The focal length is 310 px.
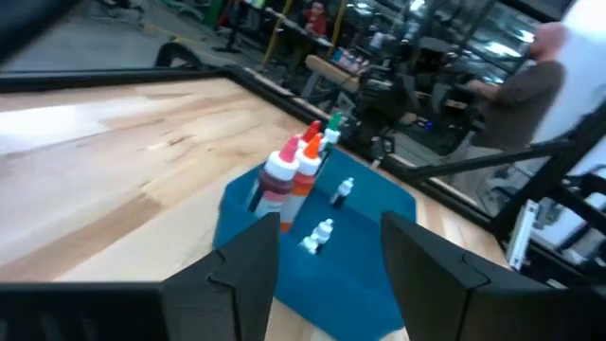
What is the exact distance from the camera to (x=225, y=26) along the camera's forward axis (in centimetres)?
484.2

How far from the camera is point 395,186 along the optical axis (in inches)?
17.70

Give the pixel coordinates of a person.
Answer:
(544, 65)

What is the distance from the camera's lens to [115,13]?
338.4cm

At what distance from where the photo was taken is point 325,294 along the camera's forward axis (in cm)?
24.3

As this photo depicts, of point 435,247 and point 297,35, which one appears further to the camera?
point 297,35

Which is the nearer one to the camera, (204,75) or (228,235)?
(228,235)

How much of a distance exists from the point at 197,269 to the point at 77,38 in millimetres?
3374

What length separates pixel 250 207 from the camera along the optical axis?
28.6 centimetres

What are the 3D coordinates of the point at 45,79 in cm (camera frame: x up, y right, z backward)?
(11.4, -31.2, -36.5)

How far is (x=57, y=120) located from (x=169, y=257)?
0.720ft

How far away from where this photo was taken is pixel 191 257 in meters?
0.266

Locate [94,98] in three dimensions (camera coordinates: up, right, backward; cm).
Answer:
(10.1, -28.1, -40.5)

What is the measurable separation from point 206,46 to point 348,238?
14.311ft

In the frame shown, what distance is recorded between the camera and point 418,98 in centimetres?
52.3

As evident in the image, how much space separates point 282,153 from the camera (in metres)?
0.274

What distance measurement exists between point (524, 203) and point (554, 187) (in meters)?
0.062

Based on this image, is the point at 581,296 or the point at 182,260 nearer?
the point at 581,296
